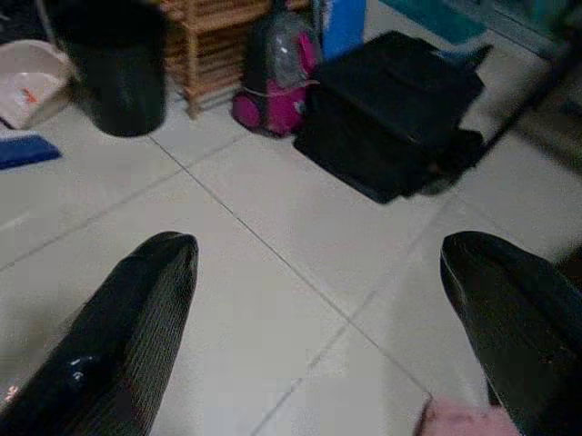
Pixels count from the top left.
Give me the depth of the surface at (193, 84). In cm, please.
96.6 cm or so.
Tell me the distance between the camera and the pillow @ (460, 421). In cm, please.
Roughly 62.1 cm.
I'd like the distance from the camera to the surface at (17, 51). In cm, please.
It's about 98.4 cm away.
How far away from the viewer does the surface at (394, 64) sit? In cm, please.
Approximately 104.5 cm.
